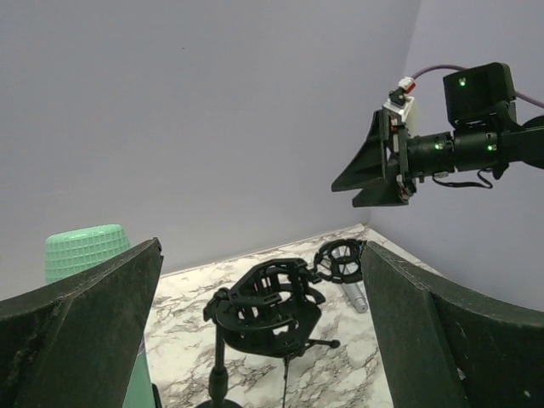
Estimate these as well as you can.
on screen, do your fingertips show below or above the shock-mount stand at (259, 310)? above
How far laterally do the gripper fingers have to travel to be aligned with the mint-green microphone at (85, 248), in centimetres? left by 8.7 centimetres
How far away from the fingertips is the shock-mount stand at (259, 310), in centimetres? approx. 15.7 centimetres
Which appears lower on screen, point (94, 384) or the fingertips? point (94, 384)
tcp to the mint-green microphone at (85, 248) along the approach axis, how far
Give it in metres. approx. 0.008 metres
